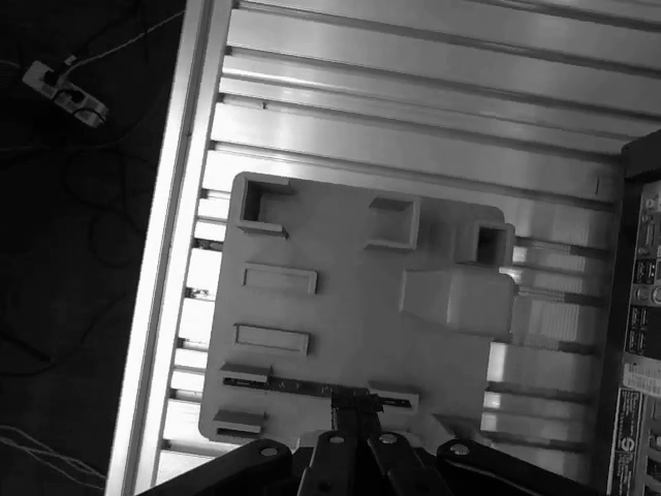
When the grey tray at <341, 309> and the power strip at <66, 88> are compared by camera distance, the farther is the power strip.
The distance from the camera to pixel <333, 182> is 32.8cm.
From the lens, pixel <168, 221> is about 32.5cm away.
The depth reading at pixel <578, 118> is 33.8cm.
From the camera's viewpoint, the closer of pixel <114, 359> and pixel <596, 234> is pixel <596, 234>.
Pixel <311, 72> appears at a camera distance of 33.4cm.
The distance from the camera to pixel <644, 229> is 30.7cm.
